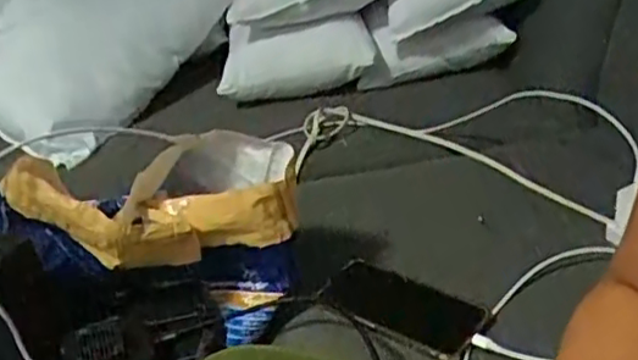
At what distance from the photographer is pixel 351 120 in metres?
1.078

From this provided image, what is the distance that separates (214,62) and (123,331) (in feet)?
2.396

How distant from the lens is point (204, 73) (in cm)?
128.3

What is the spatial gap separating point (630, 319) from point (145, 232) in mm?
425

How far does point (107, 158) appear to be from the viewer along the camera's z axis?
3.427 ft

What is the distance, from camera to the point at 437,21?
1115mm

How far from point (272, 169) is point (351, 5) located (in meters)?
0.494

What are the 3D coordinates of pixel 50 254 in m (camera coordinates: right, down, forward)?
(-0.244, 0.068, 0.644)

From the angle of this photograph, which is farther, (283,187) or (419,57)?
(419,57)

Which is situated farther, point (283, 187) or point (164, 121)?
point (164, 121)

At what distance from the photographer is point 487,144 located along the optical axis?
0.987m

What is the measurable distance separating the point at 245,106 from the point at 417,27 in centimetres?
30.2

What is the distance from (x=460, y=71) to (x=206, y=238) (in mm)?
635

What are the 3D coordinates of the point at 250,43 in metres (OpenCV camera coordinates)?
(-0.105, -0.210, 1.088)

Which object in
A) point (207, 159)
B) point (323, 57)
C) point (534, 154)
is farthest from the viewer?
point (323, 57)

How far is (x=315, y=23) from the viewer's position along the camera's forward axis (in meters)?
1.103

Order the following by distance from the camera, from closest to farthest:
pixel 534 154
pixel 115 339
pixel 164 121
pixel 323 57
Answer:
pixel 115 339 < pixel 534 154 < pixel 323 57 < pixel 164 121

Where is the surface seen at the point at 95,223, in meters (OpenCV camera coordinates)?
(-0.200, 0.039, 0.634)

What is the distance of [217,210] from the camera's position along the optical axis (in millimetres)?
672

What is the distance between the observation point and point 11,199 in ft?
2.143

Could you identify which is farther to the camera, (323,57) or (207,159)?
(323,57)

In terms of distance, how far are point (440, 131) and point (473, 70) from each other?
0.218m

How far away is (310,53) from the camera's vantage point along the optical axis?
3.611ft
